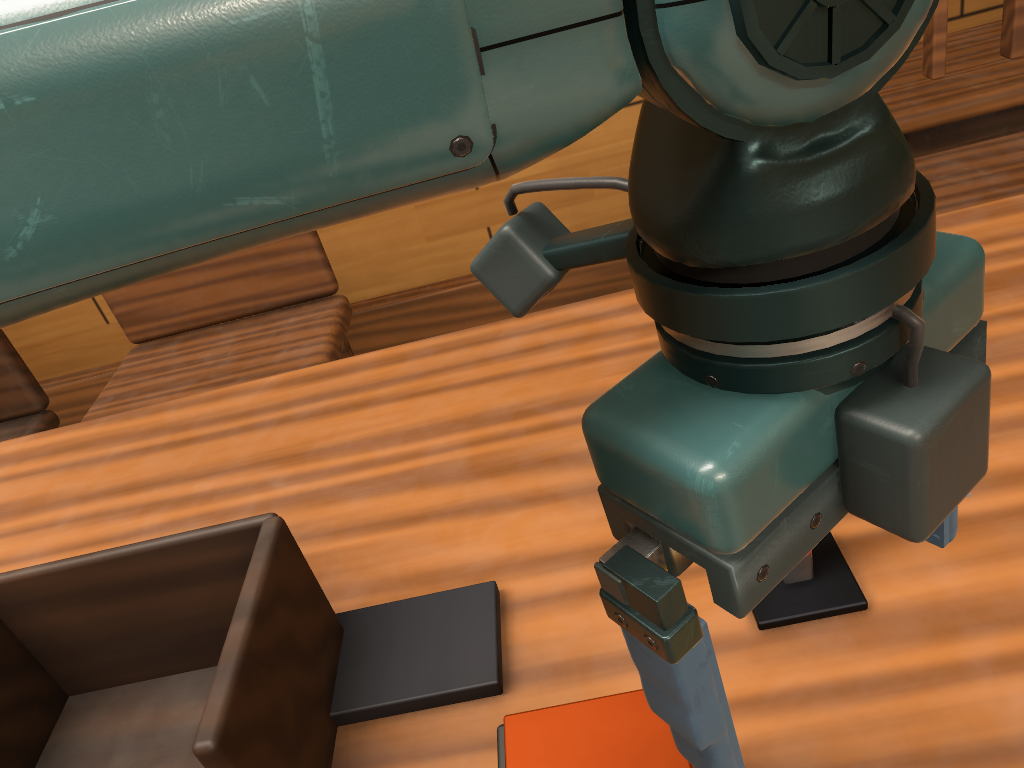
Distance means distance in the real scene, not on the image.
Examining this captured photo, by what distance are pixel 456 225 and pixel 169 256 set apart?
2.472 m

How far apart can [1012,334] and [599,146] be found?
1.876 meters

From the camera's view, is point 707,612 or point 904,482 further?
point 707,612

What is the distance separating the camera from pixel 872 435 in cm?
18.4

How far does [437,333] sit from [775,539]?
237.9cm

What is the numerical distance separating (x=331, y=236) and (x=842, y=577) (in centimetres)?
226.2

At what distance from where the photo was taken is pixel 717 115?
0.495 feet

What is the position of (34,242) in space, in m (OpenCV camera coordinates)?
(-0.078, -0.023, 0.133)

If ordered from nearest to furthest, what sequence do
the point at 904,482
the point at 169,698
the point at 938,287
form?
the point at 904,482
the point at 938,287
the point at 169,698

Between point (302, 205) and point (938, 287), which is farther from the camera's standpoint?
point (938, 287)

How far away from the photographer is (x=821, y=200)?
15.9cm

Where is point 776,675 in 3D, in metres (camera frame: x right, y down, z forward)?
(0.161, 0.178, 0.498)

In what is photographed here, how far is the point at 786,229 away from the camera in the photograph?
0.531ft

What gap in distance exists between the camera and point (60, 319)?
2.691 meters

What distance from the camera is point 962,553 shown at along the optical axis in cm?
53.6

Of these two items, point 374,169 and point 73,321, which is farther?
point 73,321

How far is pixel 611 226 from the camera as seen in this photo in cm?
22.8

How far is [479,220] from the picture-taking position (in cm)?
256.2

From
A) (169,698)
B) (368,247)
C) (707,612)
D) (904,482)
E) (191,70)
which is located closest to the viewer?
(191,70)

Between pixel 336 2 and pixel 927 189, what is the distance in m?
0.132

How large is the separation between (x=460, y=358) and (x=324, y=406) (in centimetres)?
15.8

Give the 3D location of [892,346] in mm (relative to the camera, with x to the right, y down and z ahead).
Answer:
(85, -8, 183)

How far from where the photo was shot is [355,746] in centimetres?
53.0
